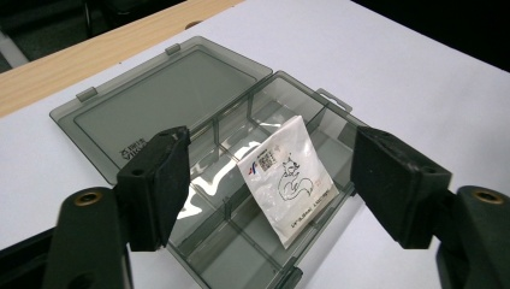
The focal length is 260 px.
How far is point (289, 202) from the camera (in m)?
0.218
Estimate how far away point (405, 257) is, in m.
0.222
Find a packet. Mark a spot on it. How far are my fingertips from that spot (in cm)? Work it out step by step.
Where the fingertips would meet: pixel (278, 149), depth: about 11.2 cm
Packet: pixel (288, 178), depth: about 22.1 cm
Forward = object depth - fingertip depth = 22.1 - 11.2 = 10.9 cm
Right of the fingertips: about 1.8 cm
Down from the fingertips: about 2.7 cm
Straight-line distance = sqrt(forward^2 + right^2 + down^2) = sqrt(10.9^2 + 1.8^2 + 2.7^2) = 11.4 cm
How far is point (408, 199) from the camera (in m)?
0.074
